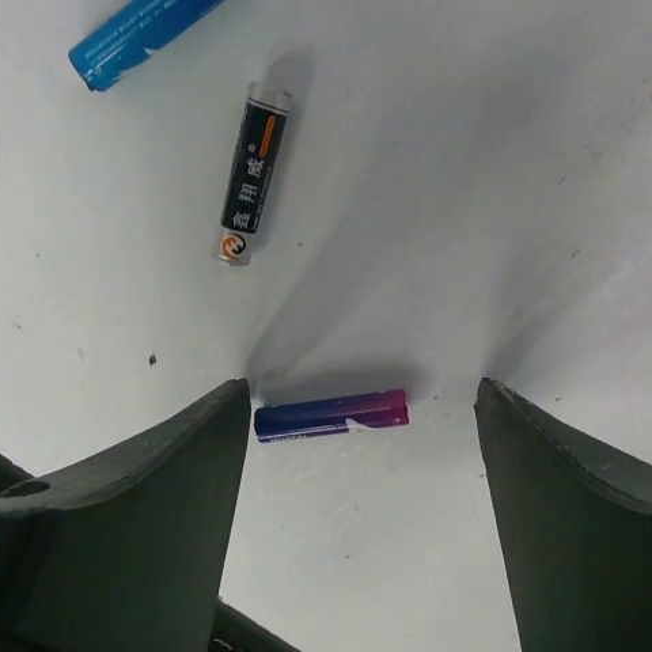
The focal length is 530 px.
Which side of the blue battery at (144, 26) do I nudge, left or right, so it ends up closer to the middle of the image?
Left

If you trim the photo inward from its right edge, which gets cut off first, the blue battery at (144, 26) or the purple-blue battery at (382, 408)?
The purple-blue battery

